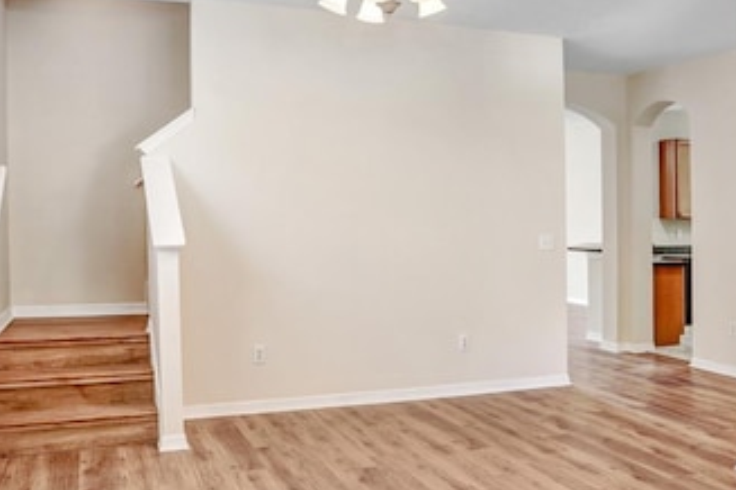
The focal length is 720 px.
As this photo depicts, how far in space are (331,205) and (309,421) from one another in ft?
4.69

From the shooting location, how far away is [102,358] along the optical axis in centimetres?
447

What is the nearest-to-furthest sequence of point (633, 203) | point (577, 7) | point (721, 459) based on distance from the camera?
point (721, 459) → point (577, 7) → point (633, 203)

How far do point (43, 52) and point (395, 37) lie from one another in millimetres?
2550

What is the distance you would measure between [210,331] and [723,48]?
452 centimetres

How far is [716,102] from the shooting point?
5916 mm

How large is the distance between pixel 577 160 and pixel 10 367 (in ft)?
26.9

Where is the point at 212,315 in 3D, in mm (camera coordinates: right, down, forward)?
(-991, 452, 4715)

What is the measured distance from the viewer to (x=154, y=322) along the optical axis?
4381mm

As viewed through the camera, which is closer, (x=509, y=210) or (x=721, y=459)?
(x=721, y=459)

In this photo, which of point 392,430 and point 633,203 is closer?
point 392,430

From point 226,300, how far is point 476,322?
1846mm

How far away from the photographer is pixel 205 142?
4.67 metres

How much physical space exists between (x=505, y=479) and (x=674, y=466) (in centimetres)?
90

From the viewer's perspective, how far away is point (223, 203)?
471 centimetres

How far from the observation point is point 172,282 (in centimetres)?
404

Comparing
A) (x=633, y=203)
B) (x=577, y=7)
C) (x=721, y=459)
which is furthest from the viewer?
(x=633, y=203)

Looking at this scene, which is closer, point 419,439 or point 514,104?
point 419,439

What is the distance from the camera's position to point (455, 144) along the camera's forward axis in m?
5.29

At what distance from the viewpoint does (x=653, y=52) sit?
583 centimetres

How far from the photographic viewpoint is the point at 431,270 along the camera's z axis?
5238mm

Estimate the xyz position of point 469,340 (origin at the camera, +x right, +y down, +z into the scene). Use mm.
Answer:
(756, 703, 5351)

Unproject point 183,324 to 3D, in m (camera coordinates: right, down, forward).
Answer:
(-1.17, 0.50, 4.68)
